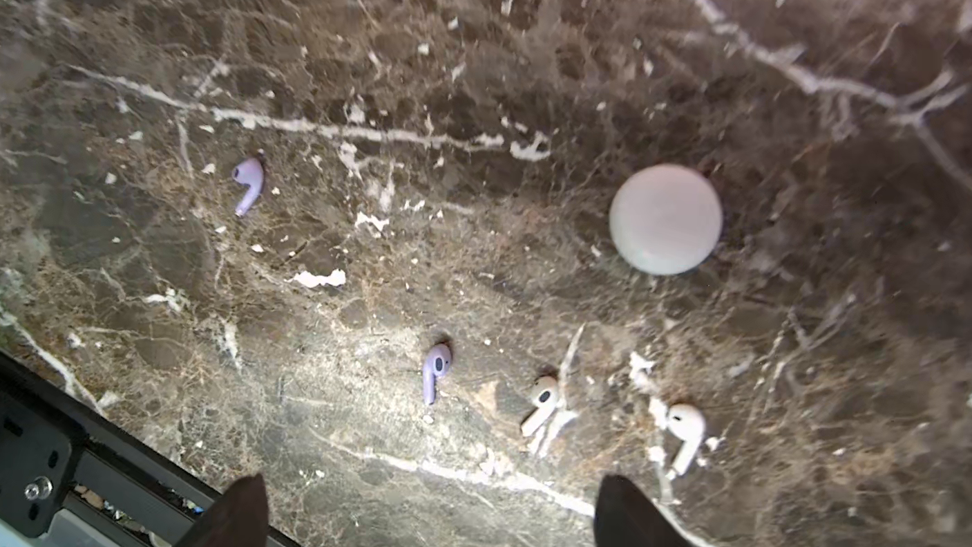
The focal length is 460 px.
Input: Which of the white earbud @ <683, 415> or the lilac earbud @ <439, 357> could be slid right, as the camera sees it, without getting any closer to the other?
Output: the white earbud
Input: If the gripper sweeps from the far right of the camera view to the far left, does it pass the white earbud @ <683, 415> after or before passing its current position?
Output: before
